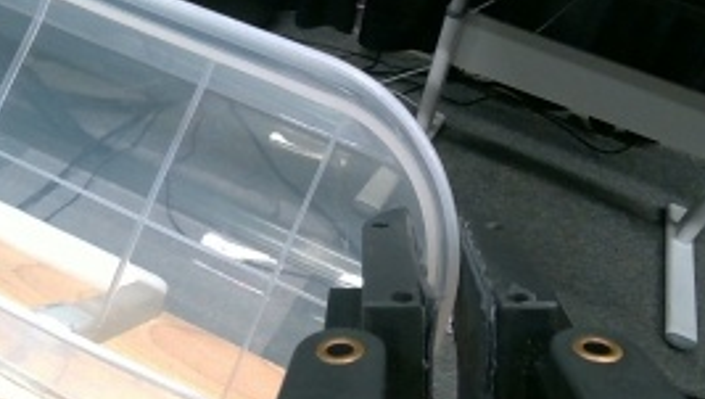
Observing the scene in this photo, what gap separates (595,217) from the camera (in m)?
1.523

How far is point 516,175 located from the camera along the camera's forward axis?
1602mm

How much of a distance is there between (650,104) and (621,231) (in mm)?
351

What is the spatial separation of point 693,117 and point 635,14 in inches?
14.77

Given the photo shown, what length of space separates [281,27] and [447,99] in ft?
2.015

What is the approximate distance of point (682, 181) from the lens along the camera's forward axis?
5.632ft

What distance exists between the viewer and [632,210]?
1.574 m

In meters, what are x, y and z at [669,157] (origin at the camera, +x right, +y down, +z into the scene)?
(1.029, -0.137, 1.804)

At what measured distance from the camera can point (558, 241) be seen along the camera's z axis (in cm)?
142.8

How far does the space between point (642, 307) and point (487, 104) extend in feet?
2.703

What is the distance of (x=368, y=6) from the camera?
1.908 meters

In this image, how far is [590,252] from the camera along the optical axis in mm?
1419

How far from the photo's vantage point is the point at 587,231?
4.838 feet

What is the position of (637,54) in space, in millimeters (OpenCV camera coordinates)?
(804, -409, 1579)

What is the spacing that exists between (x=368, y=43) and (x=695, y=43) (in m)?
1.003

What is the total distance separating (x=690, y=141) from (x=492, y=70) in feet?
1.683

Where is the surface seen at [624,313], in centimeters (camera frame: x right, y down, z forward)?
(63.3, 26.4, 128.8)

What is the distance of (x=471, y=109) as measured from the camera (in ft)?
5.964
